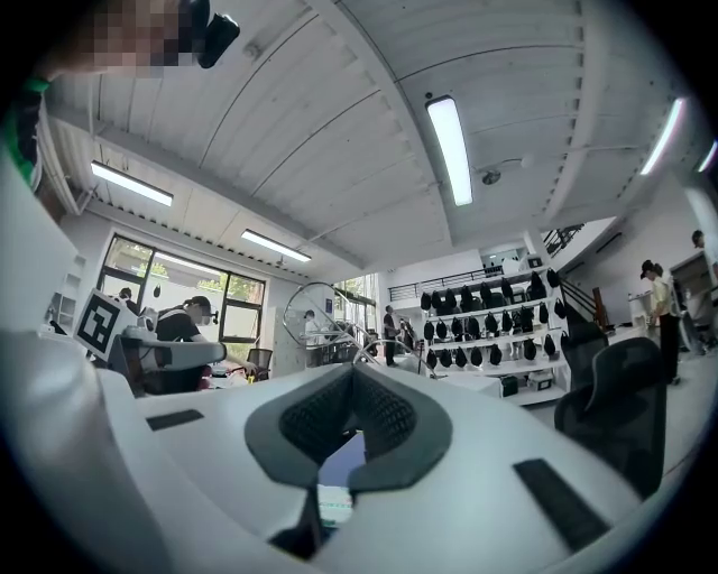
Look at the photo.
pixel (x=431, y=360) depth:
2.23 metres
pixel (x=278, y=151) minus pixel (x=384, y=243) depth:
-1.82 metres
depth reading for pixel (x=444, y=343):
2.23 metres
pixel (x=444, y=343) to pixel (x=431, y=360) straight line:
0.31 metres
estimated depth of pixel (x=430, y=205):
2.18 metres
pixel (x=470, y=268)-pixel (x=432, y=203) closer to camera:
Pixel (x=432, y=203)
